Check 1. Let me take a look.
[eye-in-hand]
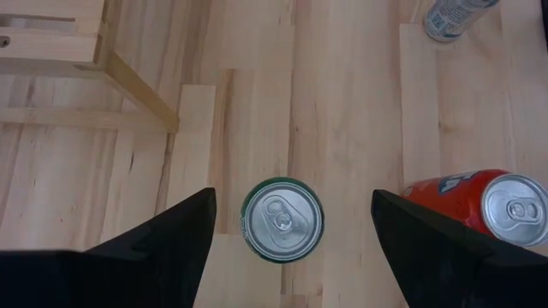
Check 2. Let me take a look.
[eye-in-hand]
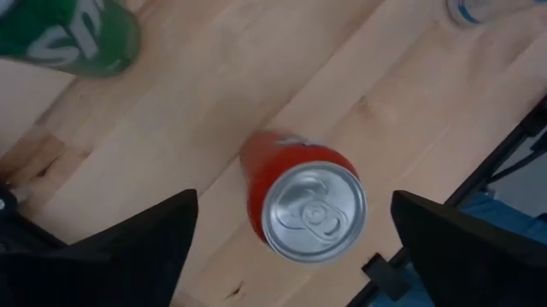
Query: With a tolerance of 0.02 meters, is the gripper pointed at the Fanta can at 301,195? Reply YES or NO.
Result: YES.
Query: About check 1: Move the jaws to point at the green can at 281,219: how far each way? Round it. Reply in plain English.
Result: Needs 0.01 meters to the left and 0.05 meters down to point at the green can at 281,219.
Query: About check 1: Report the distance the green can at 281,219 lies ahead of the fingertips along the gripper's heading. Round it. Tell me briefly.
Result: Close to 0.07 meters.
